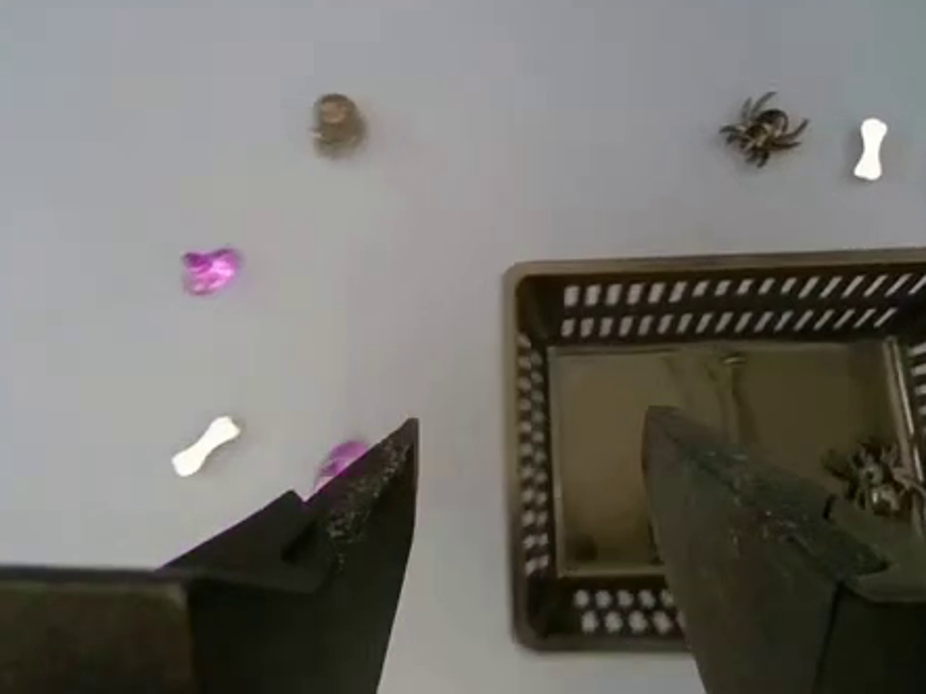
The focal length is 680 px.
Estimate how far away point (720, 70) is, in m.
0.285
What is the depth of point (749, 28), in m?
0.290
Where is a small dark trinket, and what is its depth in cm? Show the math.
Pixel: (766, 136)
Opposite edges: (742, 108), (787, 149)
Size in pixels = sqrt((787 - 742)^2 + (149 - 108)^2) = 61 px
True size: about 2.5 cm
Depth = focal length * true size / size in pixels = 680 * 2.5 / 61 = 27.9 cm
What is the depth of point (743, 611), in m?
0.075
